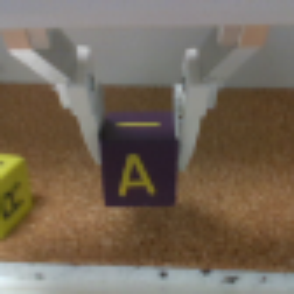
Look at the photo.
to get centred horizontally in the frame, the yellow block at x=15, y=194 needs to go right.
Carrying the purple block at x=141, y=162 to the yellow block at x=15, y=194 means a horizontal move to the left in the frame.
